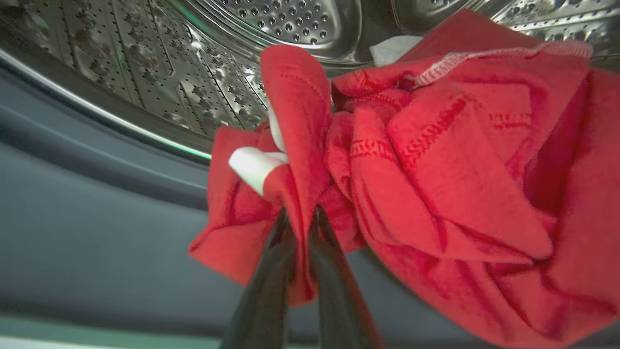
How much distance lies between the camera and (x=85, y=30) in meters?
0.21

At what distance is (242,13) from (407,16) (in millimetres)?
222

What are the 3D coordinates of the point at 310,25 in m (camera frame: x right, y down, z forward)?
(0.001, -0.220, 0.323)

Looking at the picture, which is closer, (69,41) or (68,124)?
(68,124)

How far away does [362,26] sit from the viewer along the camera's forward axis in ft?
1.05

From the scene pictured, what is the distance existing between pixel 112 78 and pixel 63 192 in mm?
178

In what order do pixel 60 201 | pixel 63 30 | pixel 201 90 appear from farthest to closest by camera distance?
1. pixel 201 90
2. pixel 63 30
3. pixel 60 201

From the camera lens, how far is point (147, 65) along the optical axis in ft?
0.80

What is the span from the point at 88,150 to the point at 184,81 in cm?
19.0

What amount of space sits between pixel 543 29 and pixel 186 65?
37.3 centimetres

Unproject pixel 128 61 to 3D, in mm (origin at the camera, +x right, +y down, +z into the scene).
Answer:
(-183, -124, 230)

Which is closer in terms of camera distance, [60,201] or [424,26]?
[60,201]

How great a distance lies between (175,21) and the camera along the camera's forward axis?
28.6cm

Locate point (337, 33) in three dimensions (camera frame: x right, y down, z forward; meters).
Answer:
(0.038, -0.213, 0.331)

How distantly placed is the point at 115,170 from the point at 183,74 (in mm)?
203

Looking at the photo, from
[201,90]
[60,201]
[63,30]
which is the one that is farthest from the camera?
[201,90]

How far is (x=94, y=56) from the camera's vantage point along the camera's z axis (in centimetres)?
20.7

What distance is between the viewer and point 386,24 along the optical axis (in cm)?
31.8

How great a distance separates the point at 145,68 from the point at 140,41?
3.6cm

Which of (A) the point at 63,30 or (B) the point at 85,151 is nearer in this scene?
(B) the point at 85,151

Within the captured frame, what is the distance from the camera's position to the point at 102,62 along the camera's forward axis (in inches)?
8.32

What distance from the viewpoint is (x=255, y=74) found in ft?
1.07

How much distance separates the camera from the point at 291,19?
12.56 inches
